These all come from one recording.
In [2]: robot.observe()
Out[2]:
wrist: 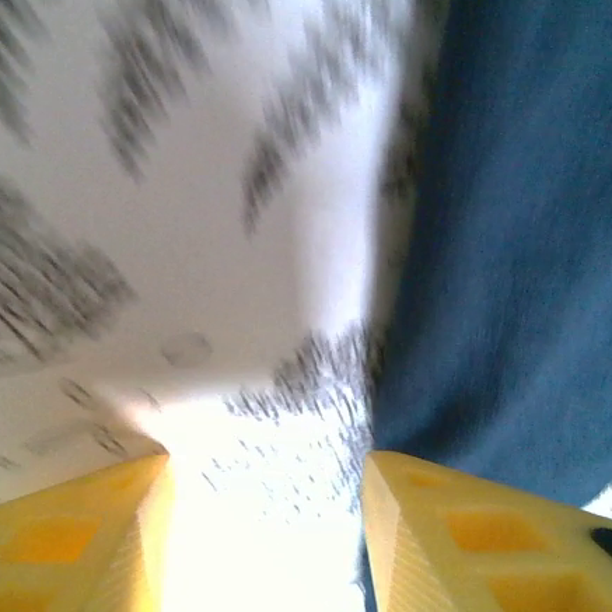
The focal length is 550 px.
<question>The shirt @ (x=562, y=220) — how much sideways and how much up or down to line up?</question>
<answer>48 millimetres right and 41 millimetres up in the gripper's frame.</answer>
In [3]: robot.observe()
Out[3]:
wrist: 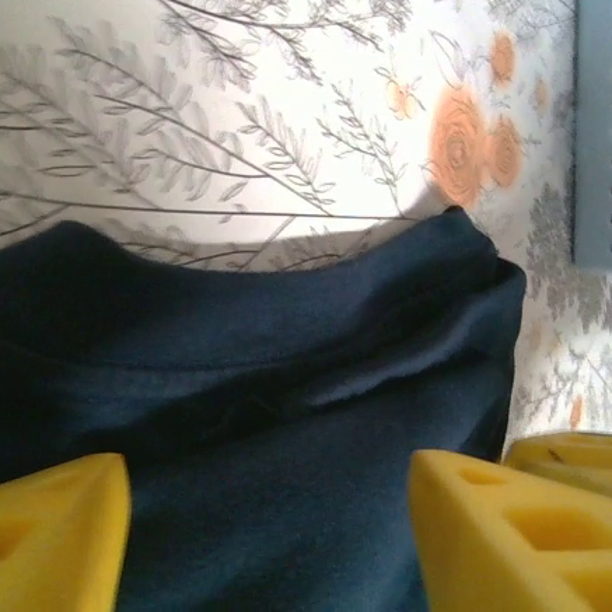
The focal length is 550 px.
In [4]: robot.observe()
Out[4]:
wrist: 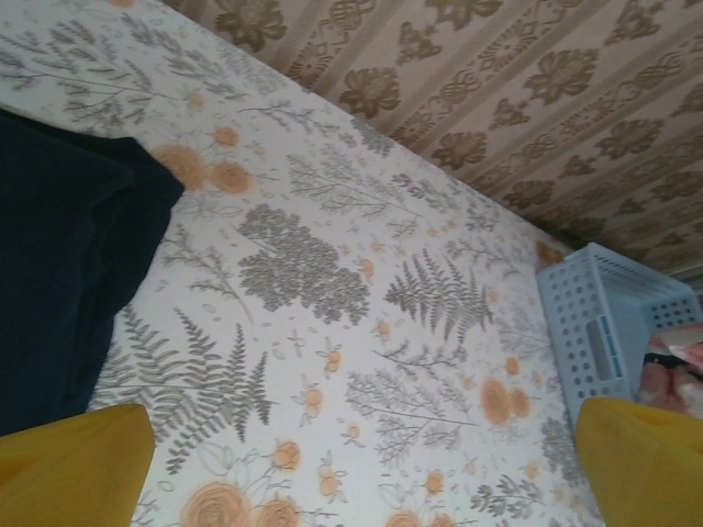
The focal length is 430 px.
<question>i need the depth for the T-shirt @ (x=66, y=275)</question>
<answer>Depth: 224 millimetres.</answer>
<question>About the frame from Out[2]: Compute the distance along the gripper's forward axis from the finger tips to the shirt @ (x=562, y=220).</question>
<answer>It's 16 millimetres.</answer>
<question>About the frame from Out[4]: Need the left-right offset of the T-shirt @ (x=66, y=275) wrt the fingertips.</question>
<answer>Probably 155 millimetres left.</answer>
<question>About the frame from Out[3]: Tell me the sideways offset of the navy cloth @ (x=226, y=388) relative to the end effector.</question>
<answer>Estimate: 9 millimetres left.</answer>
